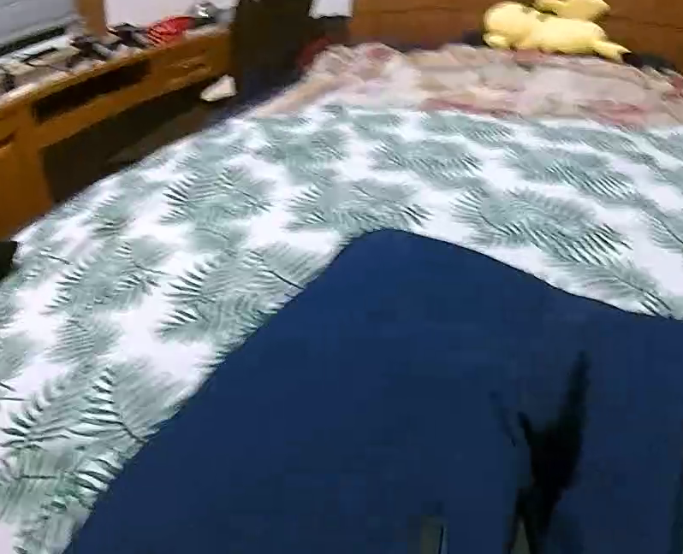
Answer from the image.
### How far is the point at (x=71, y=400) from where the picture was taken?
356 mm.

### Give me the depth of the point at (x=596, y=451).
195 mm.

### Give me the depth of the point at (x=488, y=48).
1556 mm.

